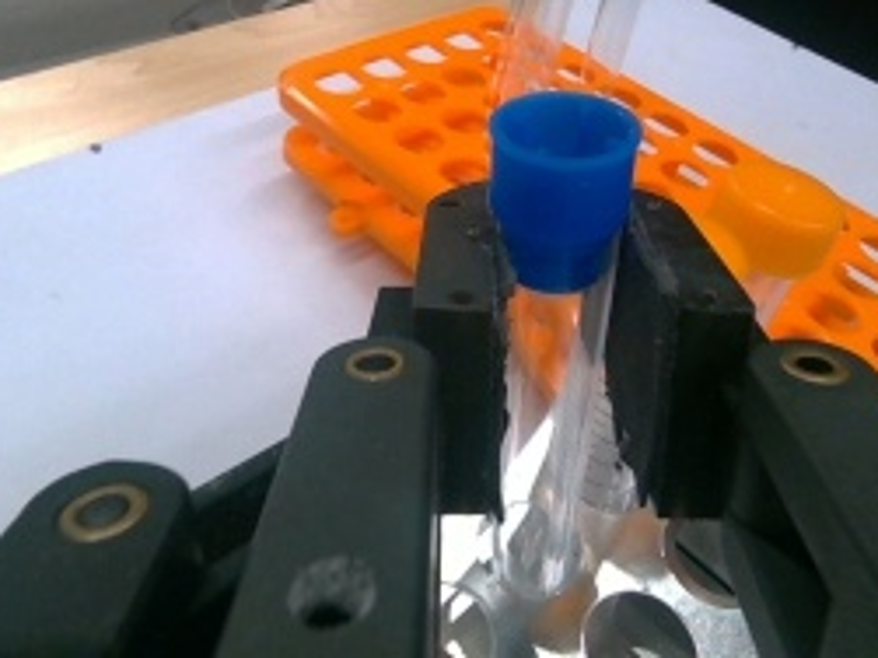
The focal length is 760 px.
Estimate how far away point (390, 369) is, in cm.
7.3
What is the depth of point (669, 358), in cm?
7.9
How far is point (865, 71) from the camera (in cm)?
103.8
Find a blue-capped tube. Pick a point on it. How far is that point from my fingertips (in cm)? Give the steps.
Where the fingertips would meet: pixel (535, 251), depth ≈ 11.2 cm
Blue-capped tube: pixel (564, 134), depth ≈ 9.7 cm
Forward = object depth − fingertip depth = 9.7 − 11.2 = -1.5 cm
Right of the fingertips ≈ 0.3 cm
Down from the fingertips ≈ -1.5 cm
Total distance = √(forward² + right² + down²) = √((-1.5)² + 0.3² + (-1.5)²) = 2.1 cm
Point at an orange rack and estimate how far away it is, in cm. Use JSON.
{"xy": [390, 96], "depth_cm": 28.0}
